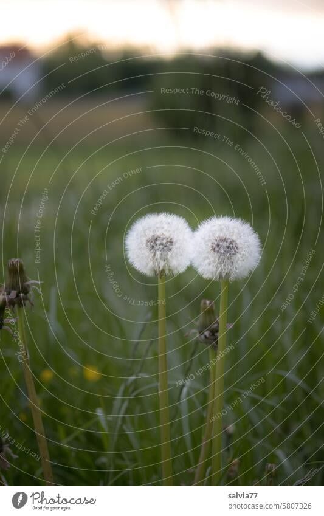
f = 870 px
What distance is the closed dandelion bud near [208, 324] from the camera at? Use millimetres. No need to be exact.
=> ~576 millimeters
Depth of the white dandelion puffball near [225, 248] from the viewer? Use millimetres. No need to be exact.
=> ~576 millimeters
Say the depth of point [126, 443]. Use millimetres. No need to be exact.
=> ~741 millimeters
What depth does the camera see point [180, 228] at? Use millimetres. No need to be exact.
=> ~587 millimeters
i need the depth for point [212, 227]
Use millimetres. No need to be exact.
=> ~588 millimeters
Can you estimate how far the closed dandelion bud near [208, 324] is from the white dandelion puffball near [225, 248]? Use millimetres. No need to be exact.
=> ~51 millimeters
